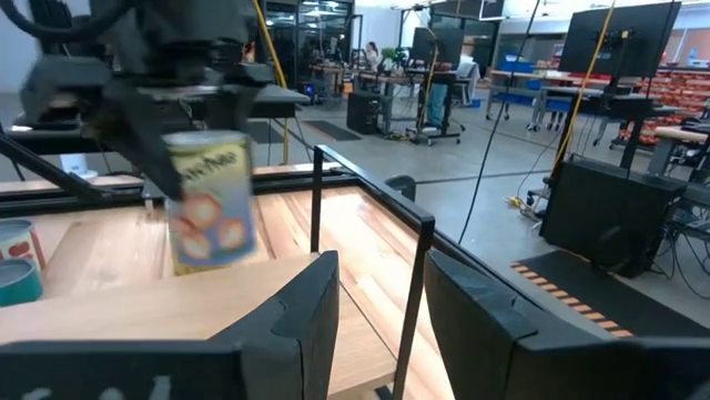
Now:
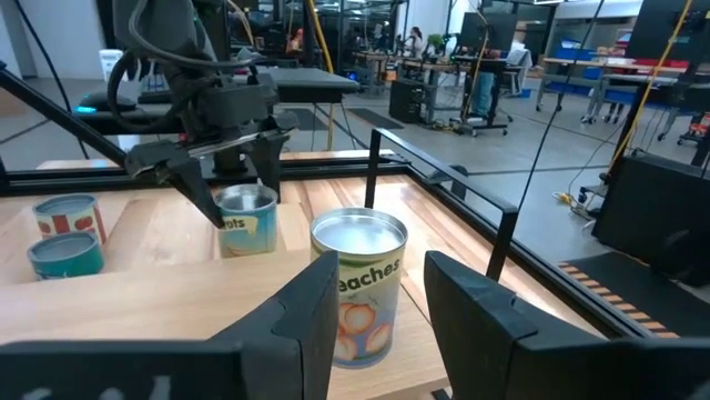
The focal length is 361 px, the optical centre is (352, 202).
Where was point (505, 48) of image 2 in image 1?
[454, 61]
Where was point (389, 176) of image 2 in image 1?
[342, 188]
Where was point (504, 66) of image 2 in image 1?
[454, 78]
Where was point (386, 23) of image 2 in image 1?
[341, 37]
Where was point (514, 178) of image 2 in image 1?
[468, 184]
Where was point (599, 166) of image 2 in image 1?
[543, 170]
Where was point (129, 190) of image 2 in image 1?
[71, 212]
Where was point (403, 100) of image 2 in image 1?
[360, 112]
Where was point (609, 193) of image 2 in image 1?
[552, 196]
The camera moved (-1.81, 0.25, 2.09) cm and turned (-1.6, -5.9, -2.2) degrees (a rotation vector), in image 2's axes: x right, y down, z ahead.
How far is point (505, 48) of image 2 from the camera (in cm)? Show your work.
In image 1: (454, 61)
Lens distortion: small
Corrected for the turn = (454, 61) rotated by (1.6, 5.9, 2.2) degrees = (503, 49)
Shift in x = 503 − 505 = -2 px, too small to triangulate
Estimated depth ≈ 371.7 cm
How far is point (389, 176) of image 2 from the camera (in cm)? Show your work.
In image 1: (342, 188)
Lens distortion: small
Corrected for the turn = (342, 188) rotated by (1.6, 5.9, 2.2) degrees = (380, 178)
Shift in x = 380 − 389 = -9 px, too small to triangulate
Estimated depth ≈ 75.8 cm
